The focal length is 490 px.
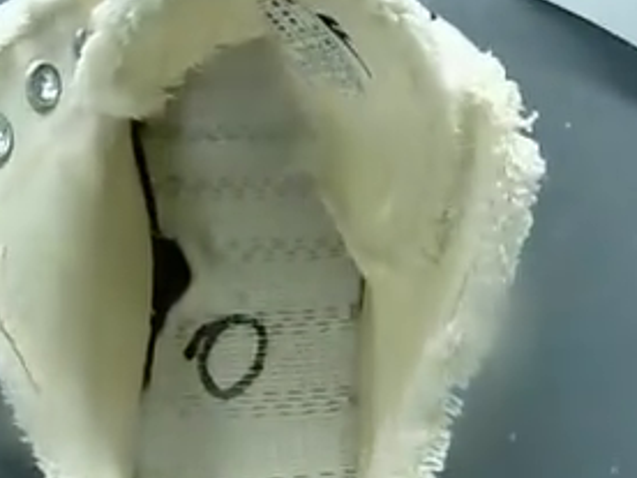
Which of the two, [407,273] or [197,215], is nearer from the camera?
[407,273]

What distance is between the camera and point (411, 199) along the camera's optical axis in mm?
86

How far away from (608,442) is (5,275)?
0.21 metres

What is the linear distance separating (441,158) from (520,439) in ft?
0.42

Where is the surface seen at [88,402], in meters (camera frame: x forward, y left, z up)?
(0.086, 0.046, -0.032)

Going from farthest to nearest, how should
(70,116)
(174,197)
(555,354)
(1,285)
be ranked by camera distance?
(555,354)
(174,197)
(70,116)
(1,285)

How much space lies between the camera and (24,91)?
0.243 ft

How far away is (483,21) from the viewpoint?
25.9 centimetres

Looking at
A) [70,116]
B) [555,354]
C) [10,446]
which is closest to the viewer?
[70,116]

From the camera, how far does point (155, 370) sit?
127mm

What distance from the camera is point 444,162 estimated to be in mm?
75

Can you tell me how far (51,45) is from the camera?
78 mm

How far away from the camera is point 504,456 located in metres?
0.15

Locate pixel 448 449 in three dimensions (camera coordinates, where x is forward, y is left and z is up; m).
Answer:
(0.148, -0.046, -0.066)

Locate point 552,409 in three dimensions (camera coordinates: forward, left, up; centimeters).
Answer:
(16.4, -9.3, -5.8)

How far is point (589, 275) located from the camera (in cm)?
19.6

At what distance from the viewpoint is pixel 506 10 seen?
0.28 m

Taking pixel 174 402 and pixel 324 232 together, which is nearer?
pixel 174 402

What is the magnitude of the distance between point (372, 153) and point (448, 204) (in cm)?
2.5

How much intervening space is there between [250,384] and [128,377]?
35 mm

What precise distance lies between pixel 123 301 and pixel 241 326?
3.8cm

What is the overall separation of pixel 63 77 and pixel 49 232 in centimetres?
3.1
